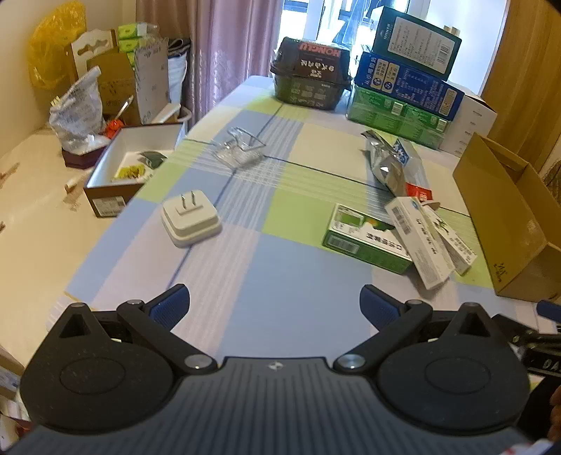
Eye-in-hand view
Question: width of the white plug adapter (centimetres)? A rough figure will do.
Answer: About 6 cm across.

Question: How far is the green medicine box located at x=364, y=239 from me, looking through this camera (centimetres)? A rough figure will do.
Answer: I'd estimate 29 cm.

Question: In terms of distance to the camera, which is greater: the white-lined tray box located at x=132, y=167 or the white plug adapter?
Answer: Looks like the white-lined tray box.

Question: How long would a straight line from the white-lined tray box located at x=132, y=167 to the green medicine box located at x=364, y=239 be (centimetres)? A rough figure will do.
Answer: Somewhere around 75 cm.

